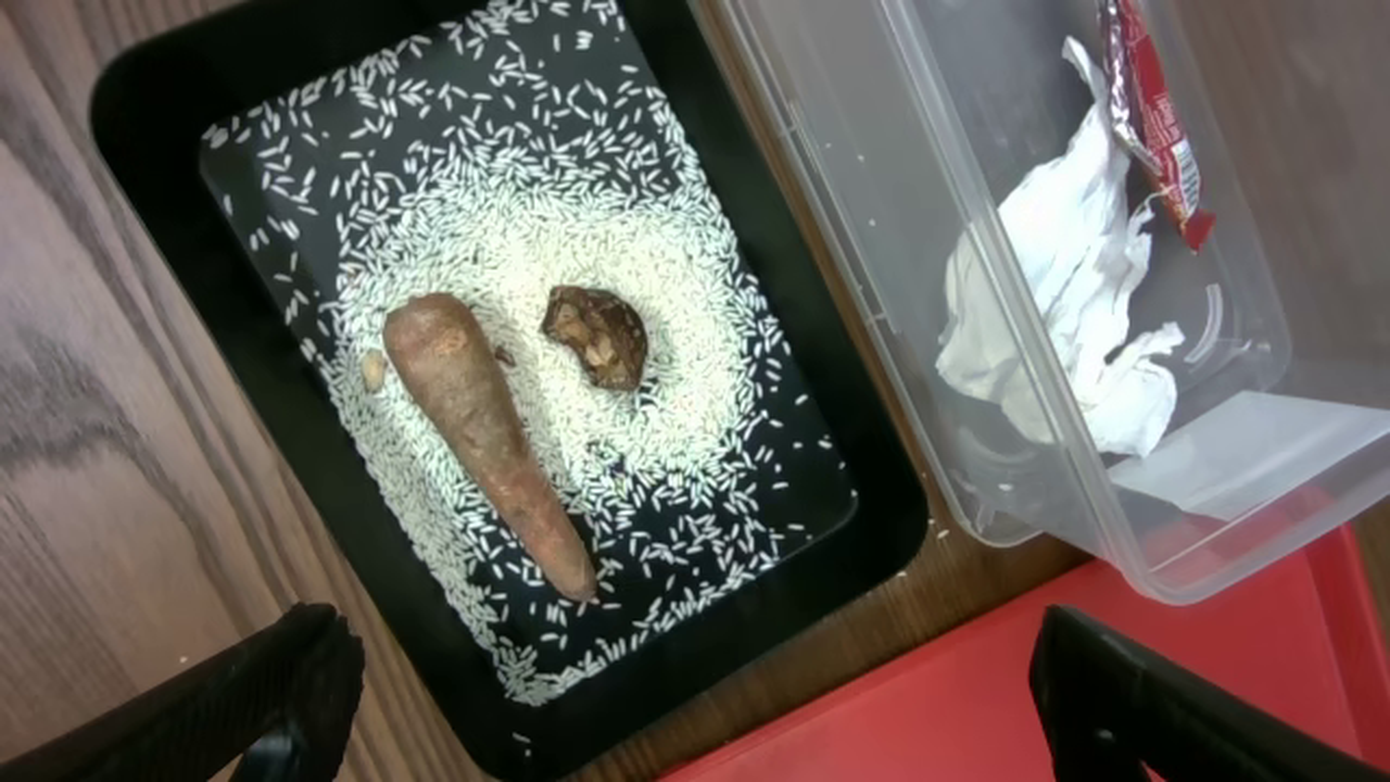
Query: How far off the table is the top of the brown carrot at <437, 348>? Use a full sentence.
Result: Measured up from the table, the highest point of the brown carrot at <437, 348> is at 34 mm.
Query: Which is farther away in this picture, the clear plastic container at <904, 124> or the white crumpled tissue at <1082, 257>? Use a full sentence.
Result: Between the clear plastic container at <904, 124> and the white crumpled tissue at <1082, 257>, the object deeper in the scene is the white crumpled tissue.
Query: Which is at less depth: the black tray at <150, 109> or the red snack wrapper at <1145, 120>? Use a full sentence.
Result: Of the black tray at <150, 109> and the red snack wrapper at <1145, 120>, the one in front from the camera's view is the black tray.
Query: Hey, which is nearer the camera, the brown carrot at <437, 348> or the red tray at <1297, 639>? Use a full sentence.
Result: Comparing the brown carrot at <437, 348> and the red tray at <1297, 639>, the smaller distance from the camera belongs to the brown carrot.
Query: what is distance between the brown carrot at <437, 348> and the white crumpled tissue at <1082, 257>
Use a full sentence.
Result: The brown carrot at <437, 348> and the white crumpled tissue at <1082, 257> are 259 mm apart.
